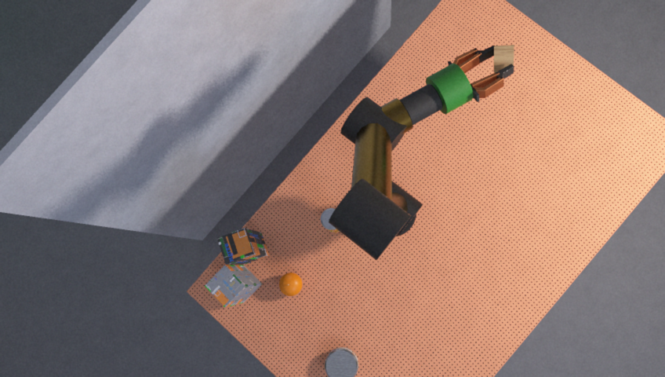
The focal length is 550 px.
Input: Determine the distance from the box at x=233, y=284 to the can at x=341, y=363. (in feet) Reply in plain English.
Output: As the crow flies, the box at x=233, y=284 to the can at x=341, y=363 is 1 ft.
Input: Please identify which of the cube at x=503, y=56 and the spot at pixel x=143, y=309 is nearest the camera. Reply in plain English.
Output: Of the cube at x=503, y=56 and the spot at pixel x=143, y=309, the one in front from the camera's view is the cube at x=503, y=56.
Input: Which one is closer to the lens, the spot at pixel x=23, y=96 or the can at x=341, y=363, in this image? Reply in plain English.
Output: Of the spot at pixel x=23, y=96 and the can at x=341, y=363, the camera is closer to the can at x=341, y=363.
